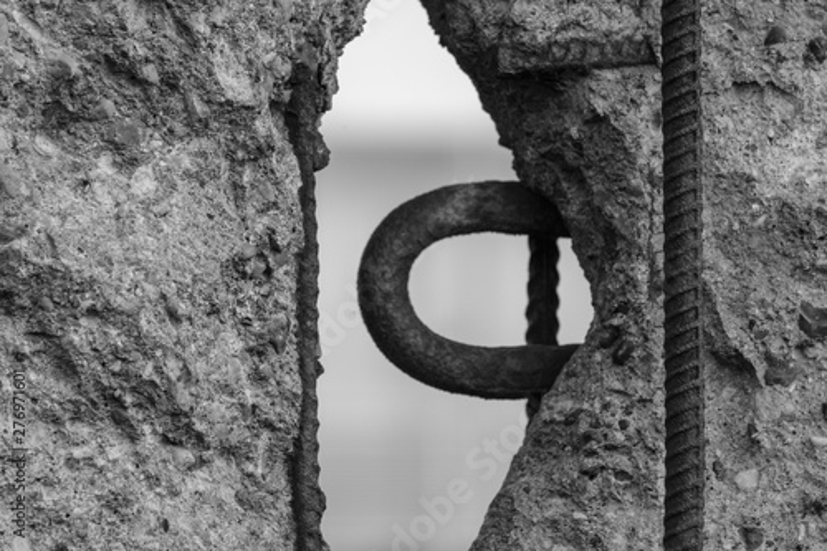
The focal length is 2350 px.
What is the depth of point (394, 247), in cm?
74.1
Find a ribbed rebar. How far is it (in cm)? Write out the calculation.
Position in the image: (541, 298)
Edge pixels: (531, 416), (544, 237)
Apparent span = √((544 − 531)² + (416 − 237)²) = 179 px
True span ≈ 5.8 cm
Depth = focal length × true span ÷ apparent span = 2350 × 5.8 ÷ 179 = 76.1 cm
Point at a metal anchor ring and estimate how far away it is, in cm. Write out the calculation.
Position in the image: (399, 306)
Edge pixels: (439, 189), (470, 394)
Apparent span = √((470 − 439)² + (394 − 189)²) = 207 px
True span ≈ 6.5 cm
Depth = focal length × true span ÷ apparent span = 2350 × 6.5 ÷ 207 = 73.8 cm
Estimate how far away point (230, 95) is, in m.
0.654
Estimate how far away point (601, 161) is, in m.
0.702
